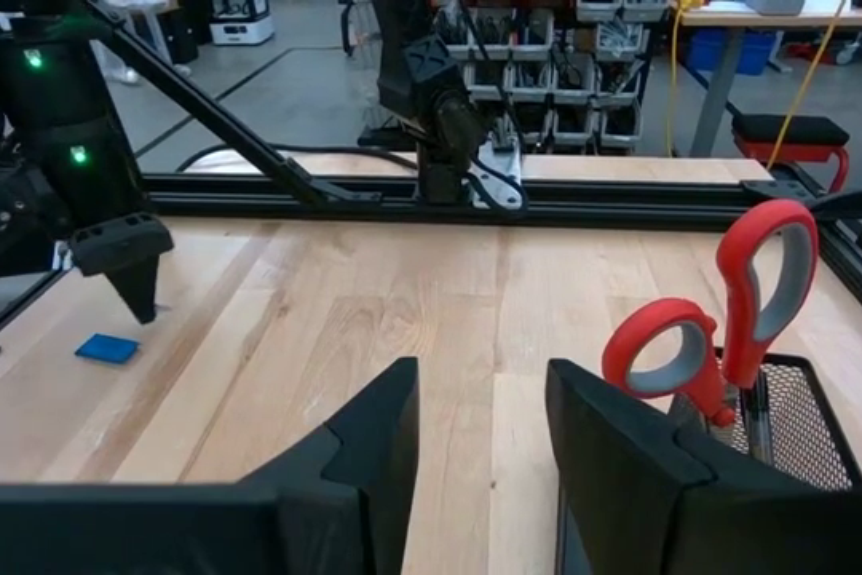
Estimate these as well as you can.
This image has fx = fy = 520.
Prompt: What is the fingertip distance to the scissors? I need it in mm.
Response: 113

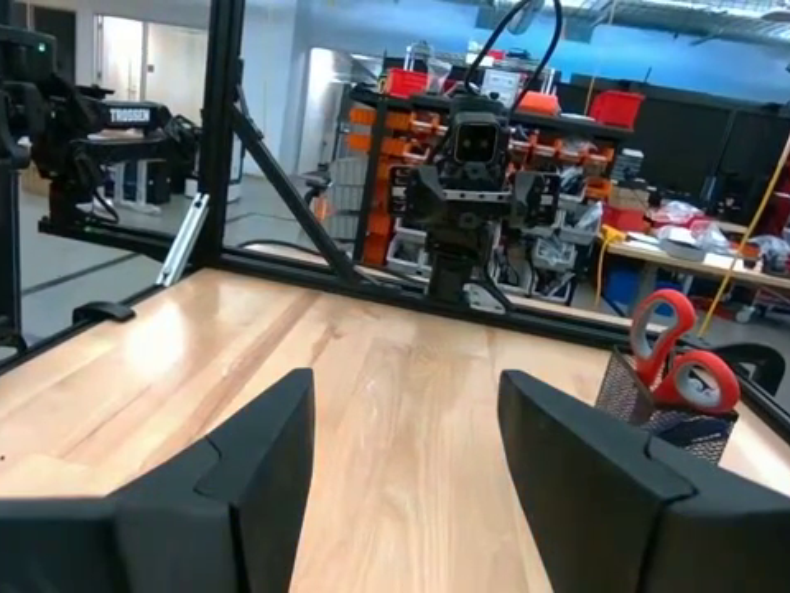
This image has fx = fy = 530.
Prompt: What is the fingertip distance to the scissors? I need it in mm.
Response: 303

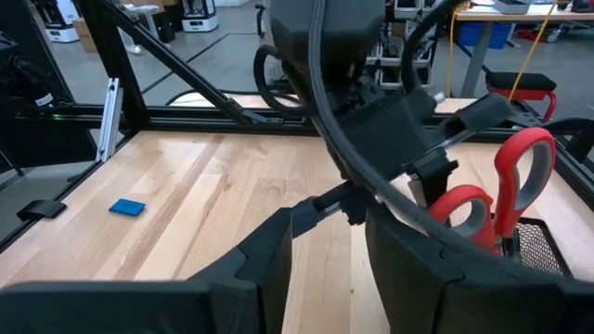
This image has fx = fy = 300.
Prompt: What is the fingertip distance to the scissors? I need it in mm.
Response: 128

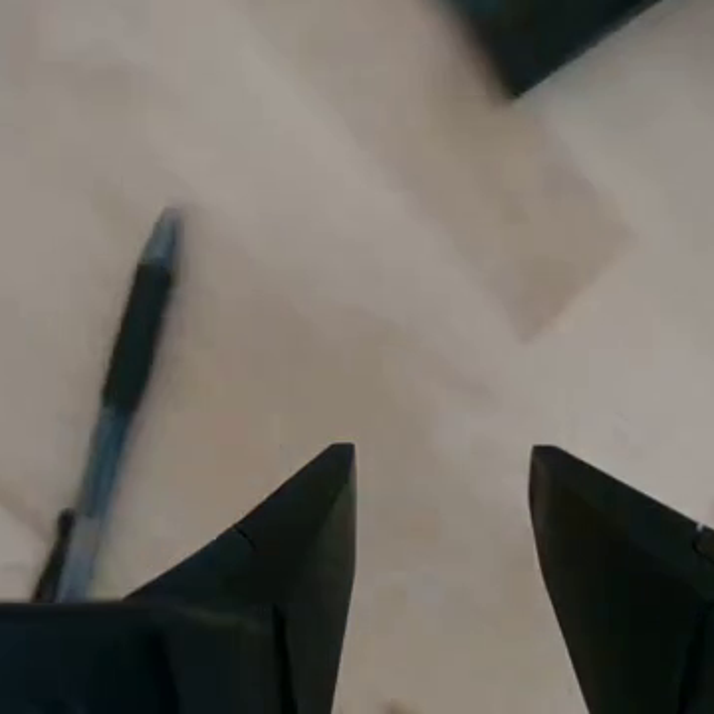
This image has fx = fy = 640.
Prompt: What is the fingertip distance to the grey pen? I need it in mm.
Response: 134

